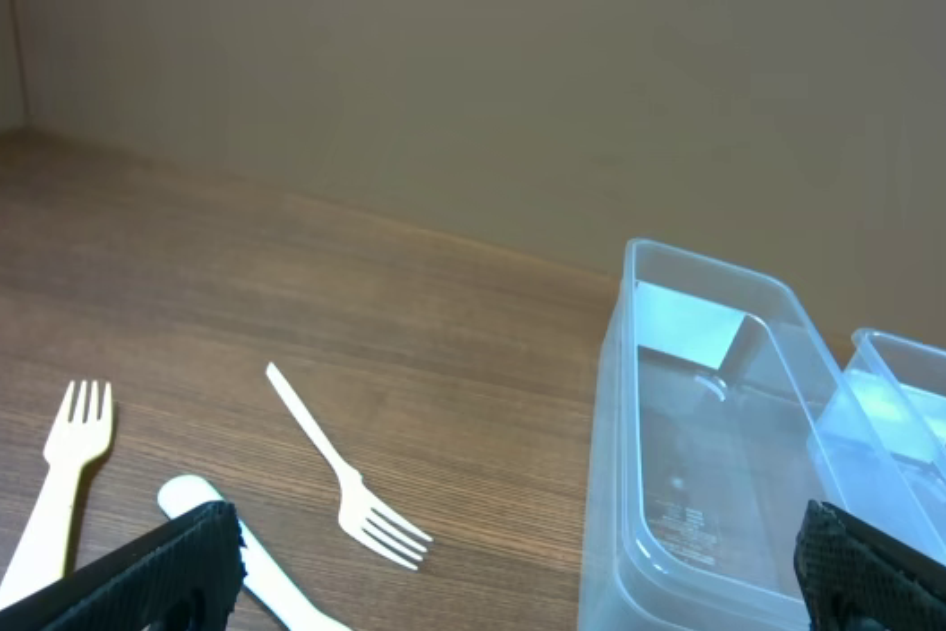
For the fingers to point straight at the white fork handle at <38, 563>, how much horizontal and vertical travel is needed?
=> left: 0.194 m and down: 0.115 m
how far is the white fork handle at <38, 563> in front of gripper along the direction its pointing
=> about 0.094 m
